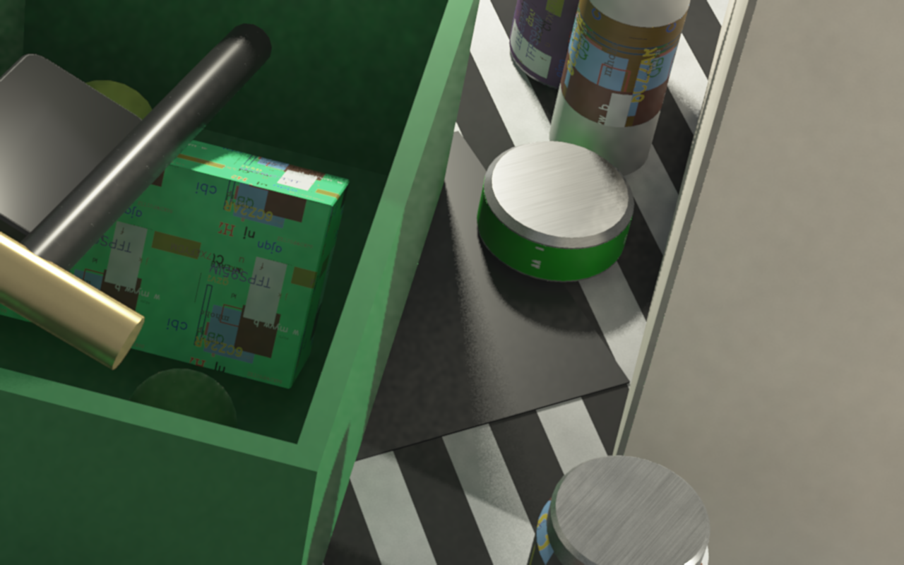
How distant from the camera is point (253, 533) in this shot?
3.827 feet

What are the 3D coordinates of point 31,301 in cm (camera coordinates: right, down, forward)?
(-18.4, 0.8, 116.2)

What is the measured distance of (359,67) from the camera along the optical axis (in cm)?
145.8

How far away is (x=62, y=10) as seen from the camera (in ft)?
4.837

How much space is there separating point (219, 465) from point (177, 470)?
21mm

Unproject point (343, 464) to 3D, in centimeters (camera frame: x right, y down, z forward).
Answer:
(-5.2, 8.8, 128.0)

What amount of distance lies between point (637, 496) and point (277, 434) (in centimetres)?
25.6

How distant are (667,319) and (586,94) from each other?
31.1 centimetres

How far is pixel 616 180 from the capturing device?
148.6 centimetres

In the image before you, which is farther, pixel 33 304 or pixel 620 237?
pixel 620 237

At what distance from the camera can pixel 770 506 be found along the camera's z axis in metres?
1.289

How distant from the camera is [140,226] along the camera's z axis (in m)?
1.331

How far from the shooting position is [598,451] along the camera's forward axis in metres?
1.392

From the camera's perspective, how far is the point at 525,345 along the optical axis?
4.711 ft

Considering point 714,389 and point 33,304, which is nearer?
point 33,304

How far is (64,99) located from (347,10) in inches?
7.17

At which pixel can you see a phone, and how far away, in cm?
(50, 139), 129.0 cm

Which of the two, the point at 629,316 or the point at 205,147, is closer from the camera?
the point at 205,147
